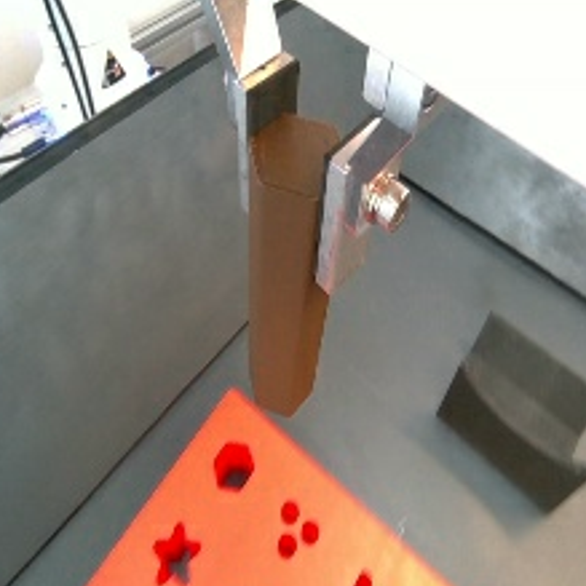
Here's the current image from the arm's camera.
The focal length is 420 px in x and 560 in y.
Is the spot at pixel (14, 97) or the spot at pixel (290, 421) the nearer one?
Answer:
I'd say the spot at pixel (290, 421).
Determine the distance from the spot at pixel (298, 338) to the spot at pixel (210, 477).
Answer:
Roughly 23.2 cm in a straight line.
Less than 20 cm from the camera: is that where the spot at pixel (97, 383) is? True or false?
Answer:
False
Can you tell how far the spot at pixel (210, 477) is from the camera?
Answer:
Roughly 35.3 cm from the viewpoint.
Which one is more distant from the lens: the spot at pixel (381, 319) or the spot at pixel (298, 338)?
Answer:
That would be the spot at pixel (381, 319).
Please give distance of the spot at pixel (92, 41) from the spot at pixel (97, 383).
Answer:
My estimate is 32.3 cm.
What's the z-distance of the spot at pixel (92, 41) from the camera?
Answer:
It's roughly 50.5 cm from the lens.
